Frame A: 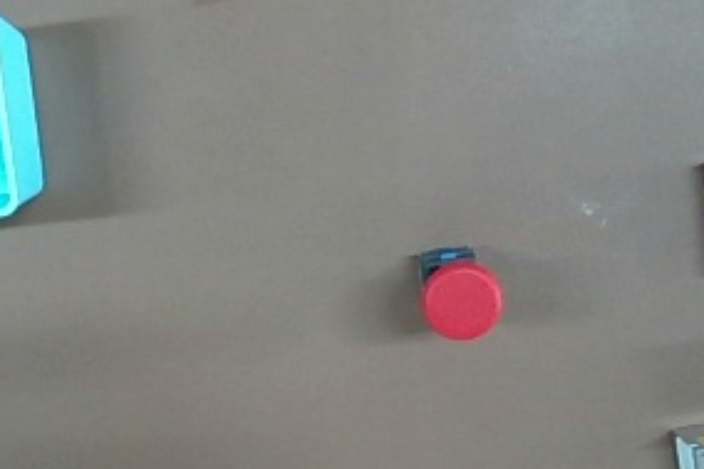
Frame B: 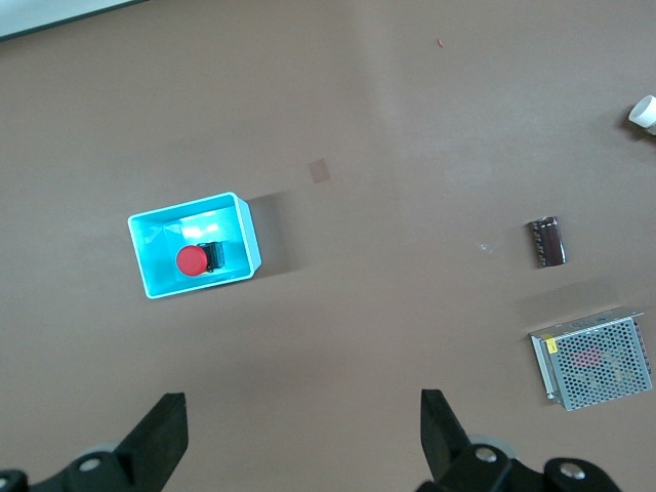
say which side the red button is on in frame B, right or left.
left
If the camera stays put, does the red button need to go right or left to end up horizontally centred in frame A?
left
